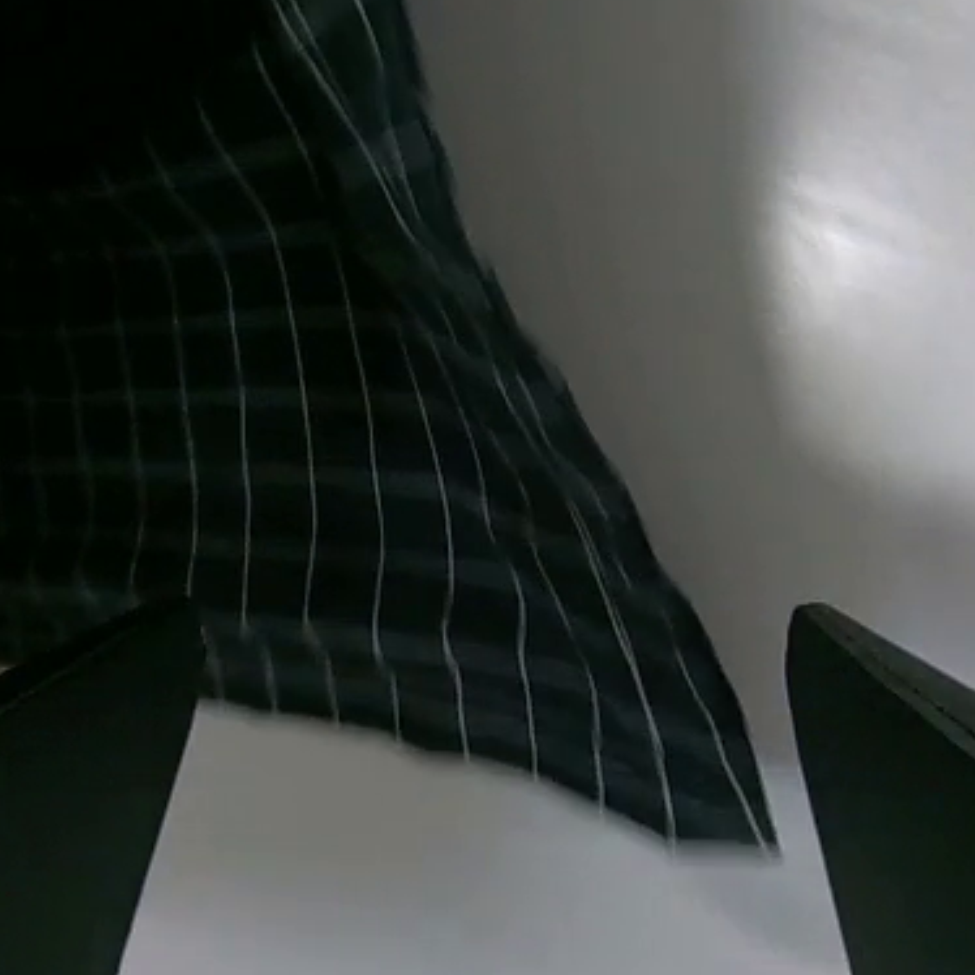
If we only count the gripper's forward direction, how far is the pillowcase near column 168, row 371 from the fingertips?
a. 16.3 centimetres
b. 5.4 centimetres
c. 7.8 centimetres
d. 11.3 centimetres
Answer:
c
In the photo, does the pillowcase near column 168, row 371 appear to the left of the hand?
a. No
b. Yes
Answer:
b
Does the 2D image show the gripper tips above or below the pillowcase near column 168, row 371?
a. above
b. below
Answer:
b
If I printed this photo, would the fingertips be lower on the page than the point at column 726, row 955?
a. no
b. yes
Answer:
a
